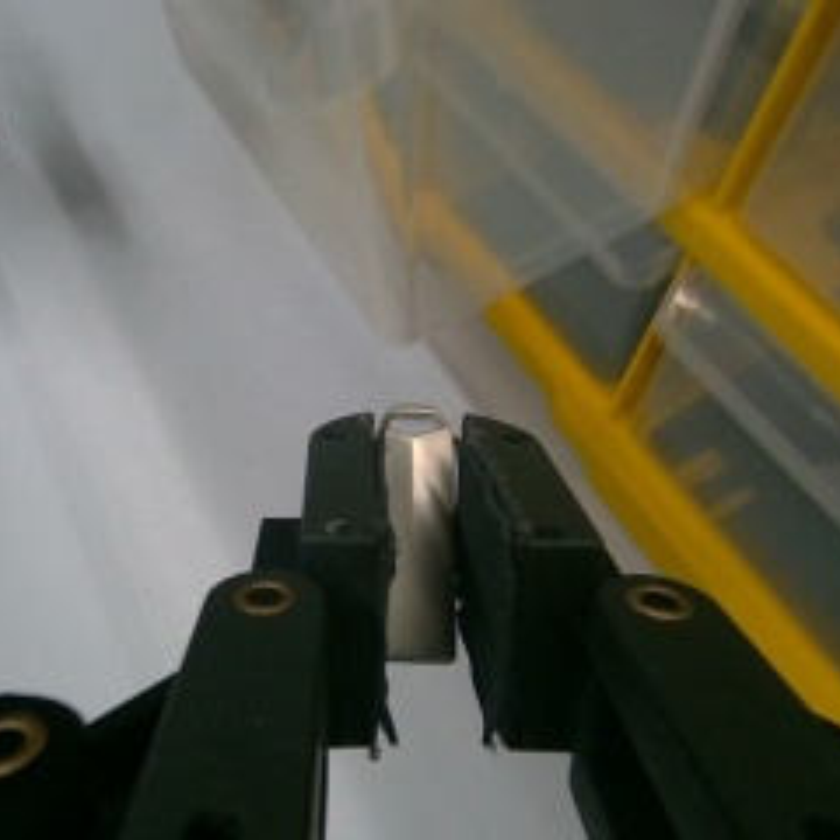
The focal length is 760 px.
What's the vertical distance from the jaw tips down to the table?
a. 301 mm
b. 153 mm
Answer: b
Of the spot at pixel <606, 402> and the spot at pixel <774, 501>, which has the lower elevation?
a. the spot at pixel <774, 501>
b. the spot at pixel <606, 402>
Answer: b
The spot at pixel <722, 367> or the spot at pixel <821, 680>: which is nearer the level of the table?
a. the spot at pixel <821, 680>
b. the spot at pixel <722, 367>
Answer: a
